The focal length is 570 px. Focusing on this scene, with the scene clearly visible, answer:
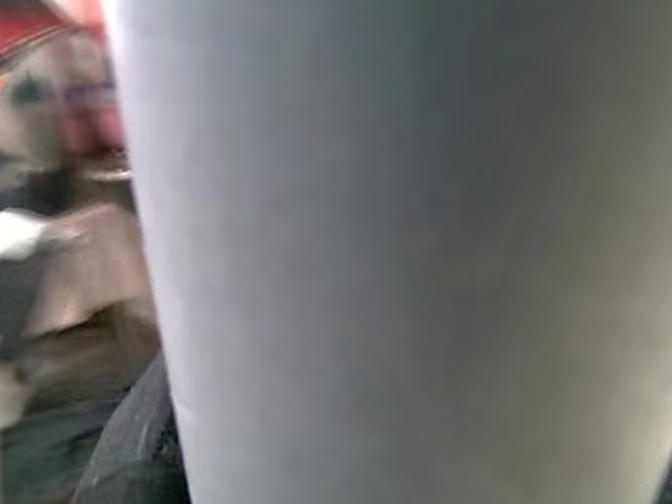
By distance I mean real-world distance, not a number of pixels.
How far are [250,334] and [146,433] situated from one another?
0.024m

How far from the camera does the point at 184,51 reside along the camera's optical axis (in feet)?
0.158

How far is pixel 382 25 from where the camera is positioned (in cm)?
4.1

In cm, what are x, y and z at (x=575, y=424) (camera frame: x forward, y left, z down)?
(5.7, -2.3, 1.7)

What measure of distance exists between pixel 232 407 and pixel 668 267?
0.145 feet

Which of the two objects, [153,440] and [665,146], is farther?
[153,440]

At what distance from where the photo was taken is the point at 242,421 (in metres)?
0.061

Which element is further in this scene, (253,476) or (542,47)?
(253,476)

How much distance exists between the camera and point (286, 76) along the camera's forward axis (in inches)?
1.76

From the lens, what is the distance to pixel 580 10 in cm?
4.1

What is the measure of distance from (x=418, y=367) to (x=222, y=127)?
2.7cm

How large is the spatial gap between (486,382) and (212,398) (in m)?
0.029

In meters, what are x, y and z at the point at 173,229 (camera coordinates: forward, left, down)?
(0.058, 0.017, -0.002)

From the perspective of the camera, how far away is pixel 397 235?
0.155ft

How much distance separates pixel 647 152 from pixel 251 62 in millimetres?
32

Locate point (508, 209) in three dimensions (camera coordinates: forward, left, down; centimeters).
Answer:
(4.6, -1.4, -0.3)

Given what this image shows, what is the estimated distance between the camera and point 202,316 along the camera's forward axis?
0.192 ft

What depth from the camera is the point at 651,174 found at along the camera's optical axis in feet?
0.154

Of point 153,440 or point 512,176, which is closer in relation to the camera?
point 512,176

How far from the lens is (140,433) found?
6.9cm

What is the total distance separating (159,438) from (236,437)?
0.012 metres
